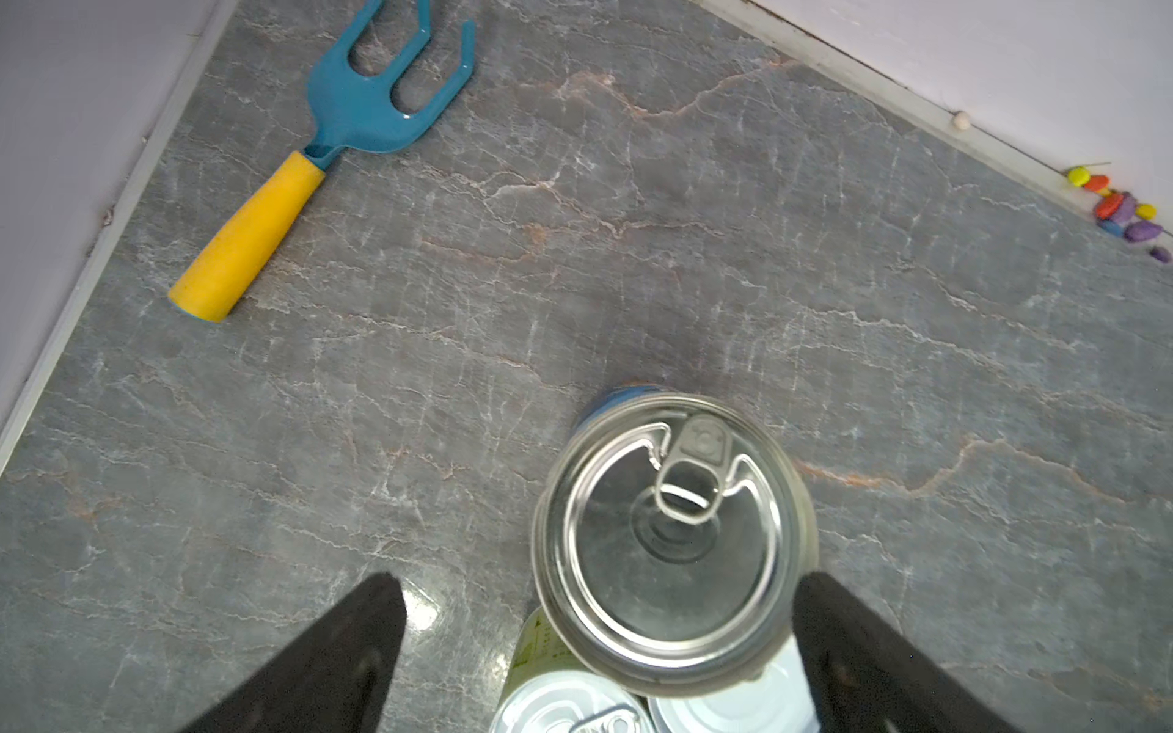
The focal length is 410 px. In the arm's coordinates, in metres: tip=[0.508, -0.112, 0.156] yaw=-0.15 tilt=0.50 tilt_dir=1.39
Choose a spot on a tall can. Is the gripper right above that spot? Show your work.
Tall can: at (674, 545)
Going straight down, the gripper lands at: (590, 539)
Error right in the image ≈ 0.027 m
Error up in the image ≈ -0.002 m
Image right, in the arm's axes = (cos(yaw), sin(yaw)) = (cos(-0.15), sin(-0.15)) = (0.989, -0.149)
Image up, in the arm's axes = (-sin(yaw), cos(yaw)) = (0.149, 0.989)
Move = error right × image right + error up × image up = 0.027 × (0.989, -0.149) + (-0.002) × (0.149, 0.989) = (0.026, -0.006) m
Goal = tip + move = (0.508, -0.112) + (0.026, -0.006) = (0.534, -0.118) m
Length of the move = √(0.026² + (-0.006)²) = 0.027 m
Lined up (within 0.02 m)? 0.027 ≥ 0.02, so no
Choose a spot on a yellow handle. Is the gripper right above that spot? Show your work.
Yellow handle: at (209, 288)
Going straight down, the gripper lands at: (590, 539)
Error right in the image ≈ -0.203 m
Error up in the image ≈ 0.093 m
Image right, in the arm's axes = (cos(yaw), sin(yaw)) = (cos(-0.15), sin(-0.15)) = (0.989, -0.149)
Image up, in the arm's axes = (-sin(yaw), cos(yaw)) = (0.149, 0.989)
Move = error right × image right + error up × image up = -0.203 × (0.989, -0.149) + 0.093 × (0.149, 0.989) = (-0.187, 0.122) m
Goal = tip + move = (0.508, -0.112) + (-0.187, 0.122) = (0.321, 0.010) m
Length of the move = √((-0.187)² + 0.122²) = 0.223 m
Lined up (within 0.02 m)? 0.223 ≥ 0.02, so no
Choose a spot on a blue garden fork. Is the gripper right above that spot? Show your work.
Blue garden fork: at (360, 120)
Going straight down, the gripper lands at: (590, 539)
Error right in the image ≈ -0.128 m
Error up in the image ≈ 0.183 m
Image right, in the arm's axes = (cos(yaw), sin(yaw)) = (cos(-0.15), sin(-0.15)) = (0.989, -0.149)
Image up, in the arm's axes = (-sin(yaw), cos(yaw)) = (0.149, 0.989)
Move = error right × image right + error up × image up = -0.128 × (0.989, -0.149) + 0.183 × (0.149, 0.989) = (-0.099, 0.200) m
Goal = tip + move = (0.508, -0.112) + (-0.099, 0.200) = (0.409, 0.088) m
Length of the move = √((-0.099)² + 0.200²) = 0.223 m
Lined up (within 0.02 m)? 0.223 ≥ 0.02, so no
